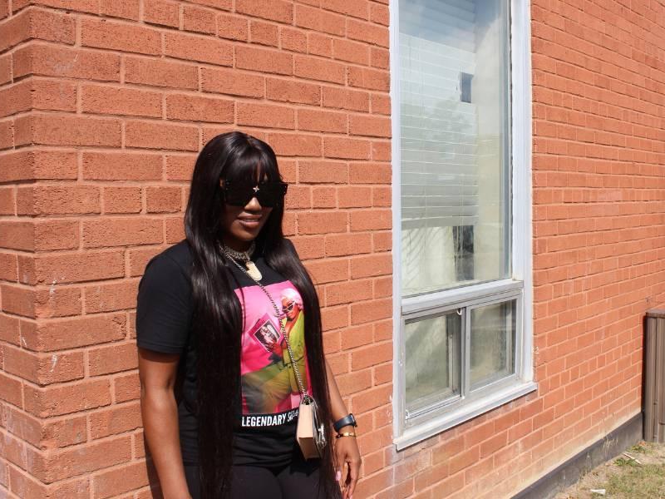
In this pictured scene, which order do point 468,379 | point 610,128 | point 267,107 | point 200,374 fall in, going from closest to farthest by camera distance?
point 200,374 → point 267,107 → point 468,379 → point 610,128

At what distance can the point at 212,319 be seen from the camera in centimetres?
200

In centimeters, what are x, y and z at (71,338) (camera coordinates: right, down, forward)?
(-77, 26, 213)

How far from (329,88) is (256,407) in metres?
1.39

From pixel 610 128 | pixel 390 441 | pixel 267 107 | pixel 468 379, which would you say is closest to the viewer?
pixel 267 107

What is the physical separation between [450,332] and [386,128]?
4.06 ft

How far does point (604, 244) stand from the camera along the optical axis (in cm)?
496

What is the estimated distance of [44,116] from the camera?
2.07 m

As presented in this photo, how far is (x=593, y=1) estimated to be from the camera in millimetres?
4737

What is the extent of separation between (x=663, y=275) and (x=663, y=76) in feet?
5.48

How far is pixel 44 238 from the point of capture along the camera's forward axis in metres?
2.08

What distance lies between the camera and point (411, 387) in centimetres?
356

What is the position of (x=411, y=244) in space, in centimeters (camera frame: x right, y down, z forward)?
(40, -3, 357)

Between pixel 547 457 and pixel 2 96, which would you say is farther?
pixel 547 457

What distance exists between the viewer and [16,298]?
7.14ft

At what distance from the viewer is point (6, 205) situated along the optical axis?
86.5 inches

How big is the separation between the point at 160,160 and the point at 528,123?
8.26 ft

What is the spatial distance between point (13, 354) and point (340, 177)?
1.41 meters

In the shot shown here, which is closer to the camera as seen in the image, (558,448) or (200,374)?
(200,374)

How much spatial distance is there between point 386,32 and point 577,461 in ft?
10.1

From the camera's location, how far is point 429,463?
346 centimetres

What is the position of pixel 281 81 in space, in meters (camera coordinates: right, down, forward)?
(-0.19, -0.64, 2.72)

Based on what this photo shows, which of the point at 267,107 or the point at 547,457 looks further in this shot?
the point at 547,457
